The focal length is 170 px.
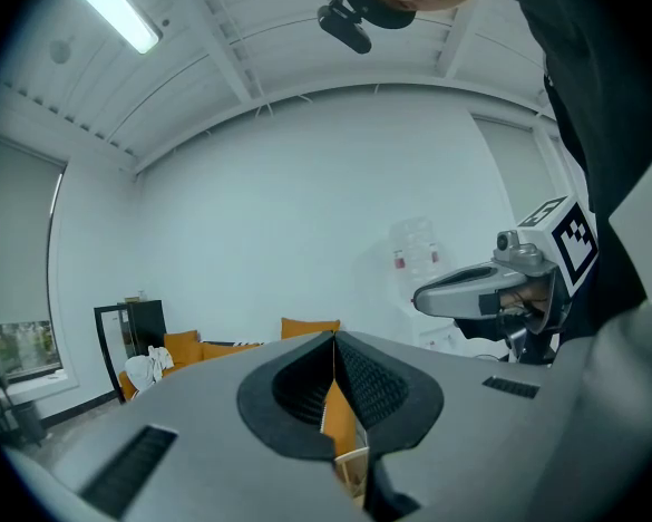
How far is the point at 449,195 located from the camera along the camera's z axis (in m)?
1.08

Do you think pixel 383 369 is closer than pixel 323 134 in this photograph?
Yes

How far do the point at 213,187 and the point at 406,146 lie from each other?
1.79 m

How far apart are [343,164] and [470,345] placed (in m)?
1.69

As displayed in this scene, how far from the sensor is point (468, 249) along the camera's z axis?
1052mm

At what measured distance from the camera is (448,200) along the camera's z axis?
108.6 cm

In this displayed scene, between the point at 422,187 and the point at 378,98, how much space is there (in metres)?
1.06

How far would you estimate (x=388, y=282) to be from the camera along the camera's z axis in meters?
1.13

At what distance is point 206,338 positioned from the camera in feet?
4.28

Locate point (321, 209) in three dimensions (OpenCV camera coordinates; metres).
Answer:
(-0.035, -0.388, 1.210)

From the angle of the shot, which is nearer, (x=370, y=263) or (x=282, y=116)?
(x=370, y=263)

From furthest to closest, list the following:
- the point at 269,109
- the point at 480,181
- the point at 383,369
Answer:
the point at 269,109 > the point at 480,181 > the point at 383,369

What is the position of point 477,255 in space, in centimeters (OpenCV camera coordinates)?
(118.8, -2.3, 103.6)

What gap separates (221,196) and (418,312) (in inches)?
69.60

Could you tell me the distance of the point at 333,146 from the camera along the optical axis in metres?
1.22

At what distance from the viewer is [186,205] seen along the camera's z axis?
1.39 meters

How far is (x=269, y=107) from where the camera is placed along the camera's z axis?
47.32 inches

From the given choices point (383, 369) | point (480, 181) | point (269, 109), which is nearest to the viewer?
point (383, 369)

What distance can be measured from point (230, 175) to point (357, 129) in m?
1.22

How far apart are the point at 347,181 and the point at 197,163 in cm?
163.6

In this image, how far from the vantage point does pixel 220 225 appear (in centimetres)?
131.7

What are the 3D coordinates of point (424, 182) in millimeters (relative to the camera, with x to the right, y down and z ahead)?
(773, -616, 1117)
